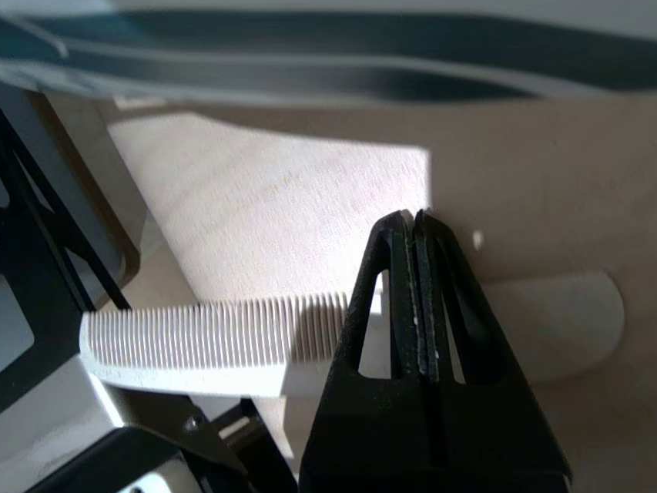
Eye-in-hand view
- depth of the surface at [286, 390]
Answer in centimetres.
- 14.7 cm
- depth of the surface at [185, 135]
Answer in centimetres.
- 15.7 cm
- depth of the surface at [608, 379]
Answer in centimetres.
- 10.4 cm
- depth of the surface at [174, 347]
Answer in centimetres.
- 15.5 cm
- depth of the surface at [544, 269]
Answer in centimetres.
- 10.9 cm
